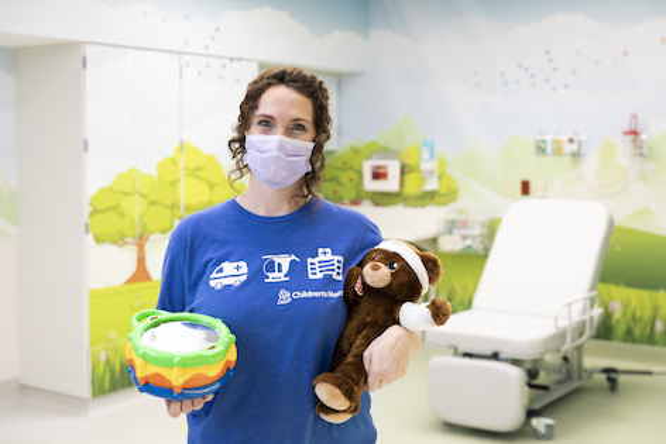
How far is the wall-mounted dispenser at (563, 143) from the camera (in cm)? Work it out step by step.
Opposite edges: (535, 143), (584, 143)
True size ≈ 33.2 cm
Size in pixels = 584 - 535 = 49 px
Focal length ≈ 820 px
Depth = focal length · true size / size in pixels = 820 · 33.2 / 49 = 555.6 cm
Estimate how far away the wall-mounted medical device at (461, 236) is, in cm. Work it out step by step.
Opposite edges: (439, 233), (492, 236)
True size ≈ 37.5 cm
Size in pixels = √((492 - 439)² + (236 - 233)²) = 53 px
Depth = focal length · true size / size in pixels = 820 · 37.5 / 53 = 580.2 cm
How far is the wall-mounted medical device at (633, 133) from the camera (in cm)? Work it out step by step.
Opposite edges: (633, 113), (636, 155)
True size ≈ 27.5 cm
Size in pixels = √((636 - 633)² + (155 - 113)²) = 42 px
Depth = focal length · true size / size in pixels = 820 · 27.5 / 42 = 536.9 cm
